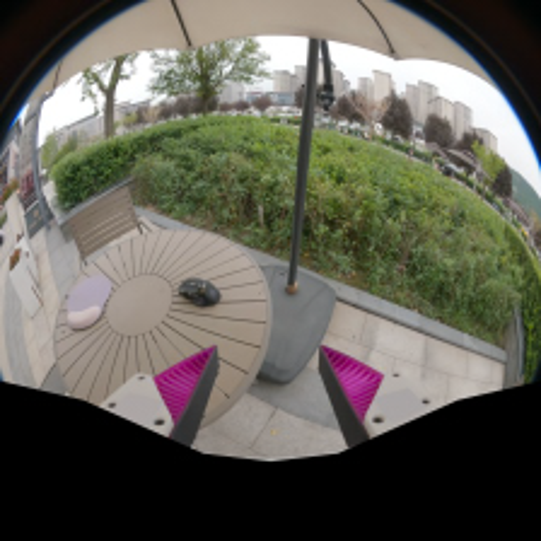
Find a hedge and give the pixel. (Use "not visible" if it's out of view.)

<315, 194>

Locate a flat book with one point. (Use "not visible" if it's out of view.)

not visible

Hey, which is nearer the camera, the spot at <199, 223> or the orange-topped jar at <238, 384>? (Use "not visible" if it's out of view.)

not visible

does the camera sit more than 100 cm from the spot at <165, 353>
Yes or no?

No.

